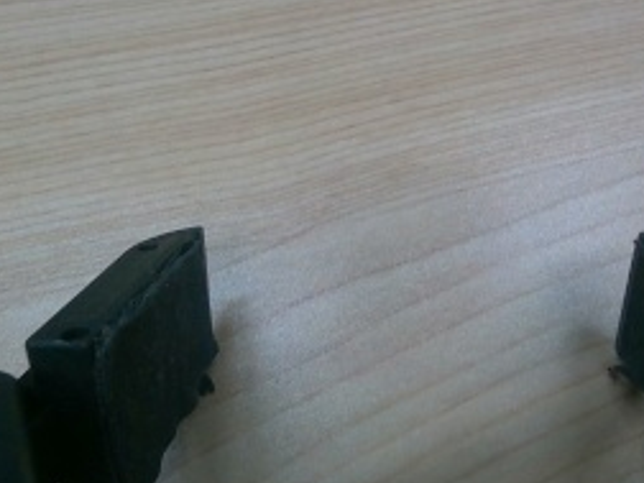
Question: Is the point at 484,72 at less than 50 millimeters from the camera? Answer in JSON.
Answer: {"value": false}

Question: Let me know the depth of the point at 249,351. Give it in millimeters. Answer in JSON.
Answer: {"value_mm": 104}

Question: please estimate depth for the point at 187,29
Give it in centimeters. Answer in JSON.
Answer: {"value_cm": 14.5}

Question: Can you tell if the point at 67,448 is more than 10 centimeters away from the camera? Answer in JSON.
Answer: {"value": false}

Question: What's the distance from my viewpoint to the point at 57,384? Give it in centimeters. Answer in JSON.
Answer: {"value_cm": 6.3}

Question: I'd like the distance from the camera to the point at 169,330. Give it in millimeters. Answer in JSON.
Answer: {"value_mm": 78}

